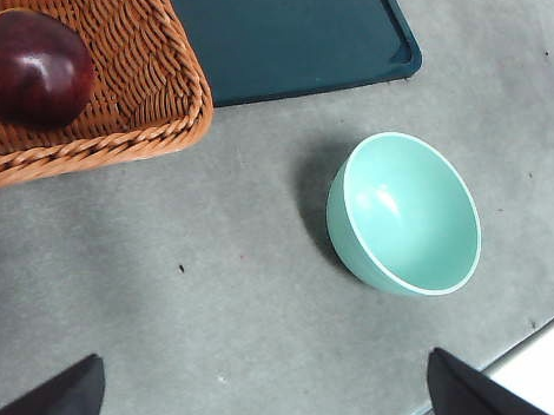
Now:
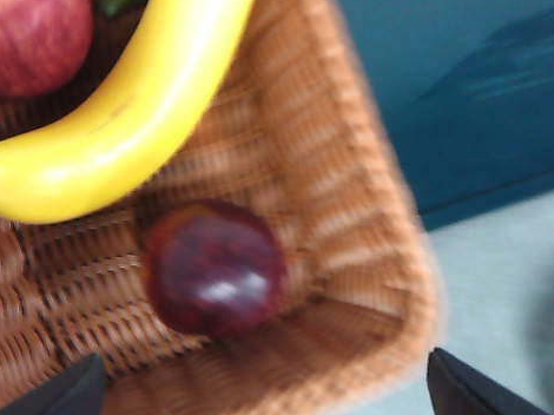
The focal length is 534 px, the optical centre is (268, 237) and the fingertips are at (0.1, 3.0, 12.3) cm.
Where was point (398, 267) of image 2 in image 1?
[185, 78]
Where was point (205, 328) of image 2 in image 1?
[22, 107]
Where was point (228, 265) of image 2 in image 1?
[42, 45]
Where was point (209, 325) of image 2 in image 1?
[24, 98]
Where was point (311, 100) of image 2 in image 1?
out of view
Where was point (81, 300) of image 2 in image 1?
out of view
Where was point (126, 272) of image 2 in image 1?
out of view
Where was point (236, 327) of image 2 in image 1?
[48, 96]
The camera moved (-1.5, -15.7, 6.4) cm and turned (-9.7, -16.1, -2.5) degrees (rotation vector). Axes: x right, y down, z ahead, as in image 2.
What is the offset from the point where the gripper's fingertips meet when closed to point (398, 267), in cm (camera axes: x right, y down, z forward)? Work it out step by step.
Same point in image 1: (185, 78)
Lens distortion: small
Without the rotation = (185, 78) rotated by (9.7, 16.1, 2.5) degrees = (346, -27)
Disparity in y = -27 − 267 = -294 px
Pixels from centre = -27 − 237 = -264 px
Depth = (focal length × move down − pixels from centre × move ahead) ÷ disparity = (534 × (-15.7) − (-264) × 6.4) ÷ (-294) = (-8383.8 − (-1689.6)) ÷ (-294) = -6694.2 ÷ (-294) = 22.8 cm
Right of the camera = (x − centre x) × depth ÷ focal length = (398 − 268) × 22.8 ÷ 534 = 5.6 cm
Down from the camera = (y − centre y) × depth ÷ focal length = (267 − 237) × 22.8 ÷ 534 = 1.3 cm
From the fingertips = (right, down, depth) − fingertips = (5.6, 1.3, 22.8) − (0.1, 3.0, 12.3) = (5.5, -1.7, 10.5) cm
Is that point where the fingertips would close? no
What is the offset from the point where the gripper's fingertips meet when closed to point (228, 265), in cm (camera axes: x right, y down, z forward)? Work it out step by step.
Same point in image 1: (42, 45)
Lens distortion: small
Without the rotation = (42, 45) rotated by (9.7, 16.1, 2.5) degrees = (204, -53)
Disparity in y = -53 − 265 = -318 px
Pixels from centre = -53 − 237 = -290 px
Depth = (focal length × move down − pixels from centre × move ahead) ÷ disparity = (534 × (-15.7) − (-290) × 6.4) ÷ (-318) = (-8383.8 − (-1856)) ÷ (-318) = -6527.8 ÷ (-318) = 20.5 cm
Right of the camera = (x − centre x) × depth ÷ focal length = (228 − 268) × 20.5 ÷ 534 = -1.5 cm
Down from the camera = (y − centre y) × depth ÷ focal length = (265 − 237) × 20.5 ÷ 534 = 1.1 cm
From the fingertips = (right, down, depth) − fingertips = (-1.5, 1.1, 20.5) − (0.1, 3.0, 12.3) = (-1.6, -1.9, 8.2) cm
Is that point where the fingertips would close? no
